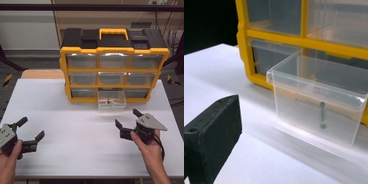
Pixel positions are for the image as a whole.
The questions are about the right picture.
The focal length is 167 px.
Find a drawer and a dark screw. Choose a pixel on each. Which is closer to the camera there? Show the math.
Drawer: pixel (319, 97), depth ≈ 17.4 cm
Dark screw: pixel (323, 115), depth ≈ 19.7 cm
Depths: 17.4 < 19.7
Closer: drawer
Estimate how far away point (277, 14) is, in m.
0.269
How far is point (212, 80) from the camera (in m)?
0.391
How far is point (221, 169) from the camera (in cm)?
20.4
